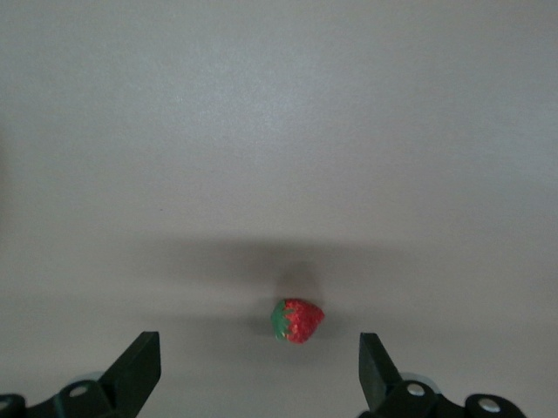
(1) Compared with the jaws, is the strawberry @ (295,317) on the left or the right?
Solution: Right.
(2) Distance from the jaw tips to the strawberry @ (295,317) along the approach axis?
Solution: 0.064 m.
